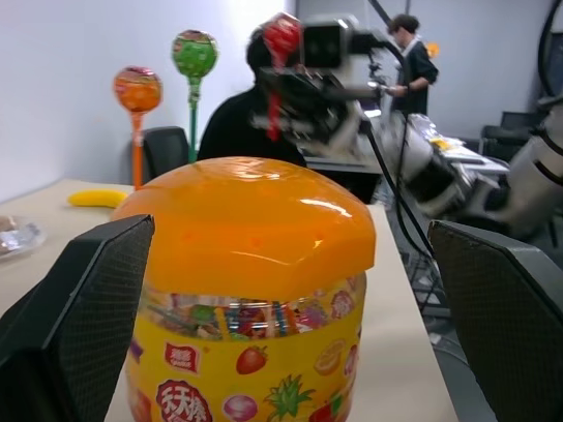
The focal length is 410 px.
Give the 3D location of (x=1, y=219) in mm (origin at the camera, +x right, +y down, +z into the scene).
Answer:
(-401, 13, 563)

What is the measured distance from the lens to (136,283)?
9.0cm

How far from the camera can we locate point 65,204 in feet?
2.442

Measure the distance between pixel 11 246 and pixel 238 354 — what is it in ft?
1.659

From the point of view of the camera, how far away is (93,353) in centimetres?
6.7

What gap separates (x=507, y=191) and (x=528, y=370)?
39.7cm

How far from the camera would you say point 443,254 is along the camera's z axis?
10.0 cm

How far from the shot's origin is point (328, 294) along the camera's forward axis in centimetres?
17.5

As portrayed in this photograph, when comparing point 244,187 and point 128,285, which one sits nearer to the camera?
point 128,285

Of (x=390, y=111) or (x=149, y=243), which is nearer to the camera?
(x=149, y=243)

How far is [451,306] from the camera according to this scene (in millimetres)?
95

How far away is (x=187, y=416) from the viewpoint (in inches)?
6.85

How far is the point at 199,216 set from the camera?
0.162 m

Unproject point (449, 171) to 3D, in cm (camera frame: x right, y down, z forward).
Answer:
(17.4, -4.1, 43.1)

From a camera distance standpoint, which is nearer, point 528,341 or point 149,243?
point 528,341

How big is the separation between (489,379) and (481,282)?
0.018m

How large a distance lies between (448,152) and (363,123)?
0.431ft

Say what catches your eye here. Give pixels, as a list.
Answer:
- person standing (411, 54)
